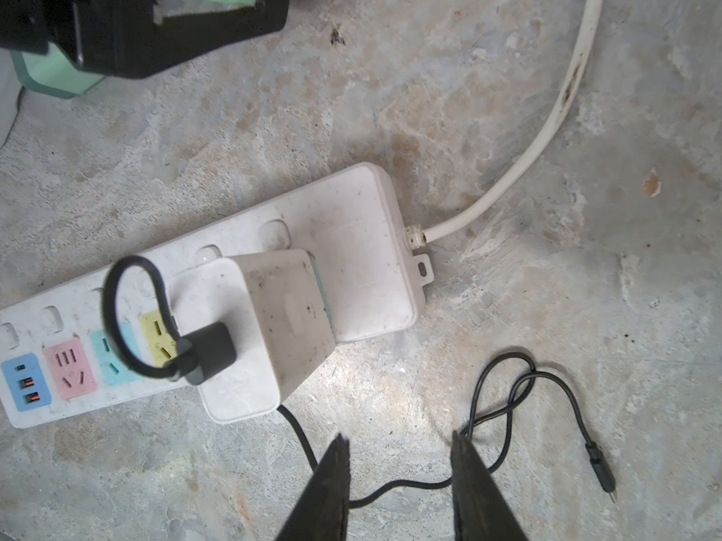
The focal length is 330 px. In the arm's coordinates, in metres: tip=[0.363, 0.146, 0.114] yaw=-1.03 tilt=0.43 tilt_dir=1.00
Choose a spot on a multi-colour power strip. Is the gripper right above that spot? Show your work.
Multi-colour power strip: pixel (60, 374)
Spot straight below the gripper: (439, 342)
Gap right in the image: about -0.246 m
Gap up in the image: about -0.027 m
Image right, in the arm's axes = (cos(yaw), sin(yaw)) = (cos(-1.03), sin(-1.03)) = (0.515, -0.857)
Image up, in the arm's axes = (-sin(yaw), cos(yaw)) = (0.857, 0.515)
Move = gap right * image right + gap up * image up = -0.246 * (0.515, -0.857) + (-0.027) * (0.857, 0.515) = (-0.150, 0.197) m
Target = tip + move = (0.363, 0.146) + (-0.150, 0.197) = (0.213, 0.343) m
Distance to move = sqrt((-0.150)^2 + 0.197^2) = 0.248 m
Lined up (within 0.02 m)? 0.248 >= 0.02, so no
